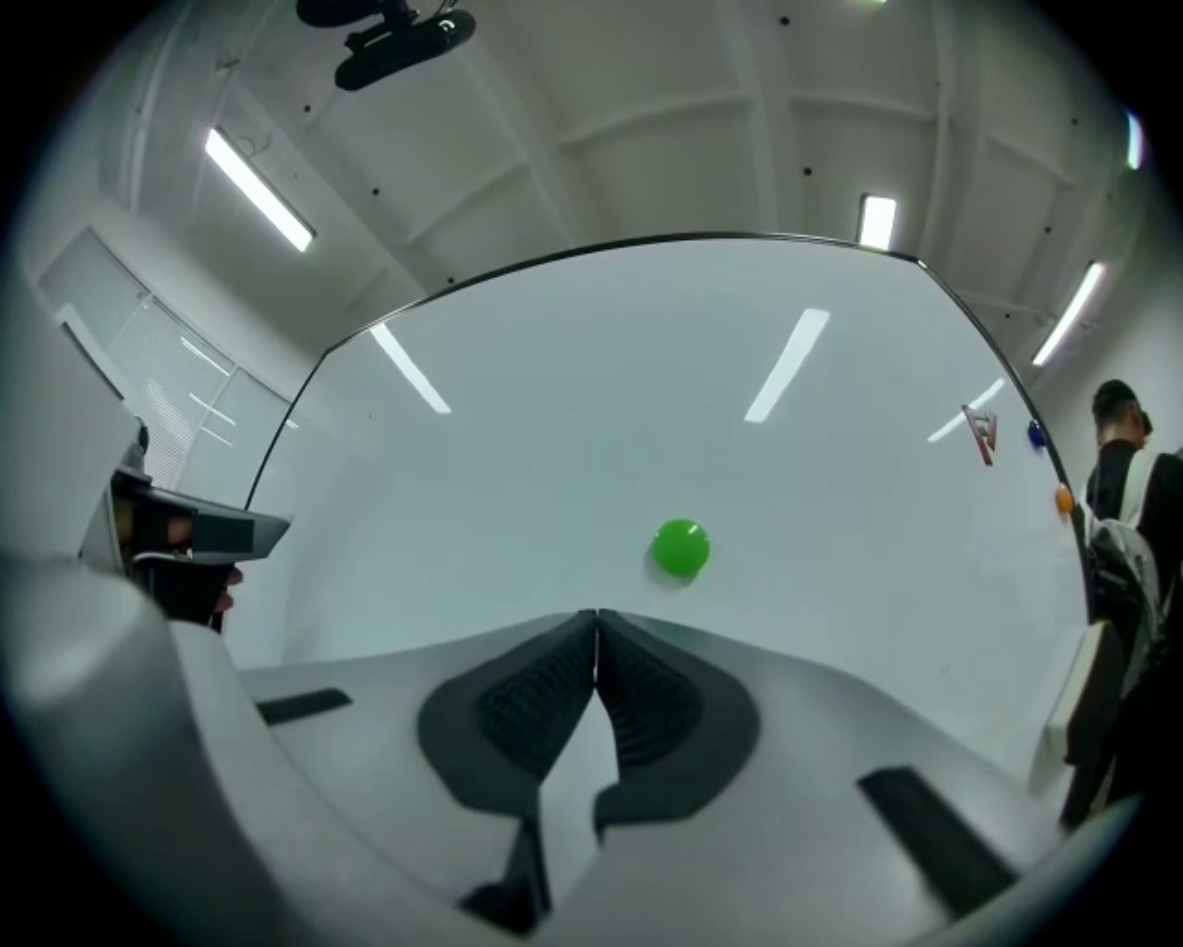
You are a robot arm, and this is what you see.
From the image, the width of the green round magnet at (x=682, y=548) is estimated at 3 centimeters.
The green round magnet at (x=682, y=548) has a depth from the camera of 14 centimeters.
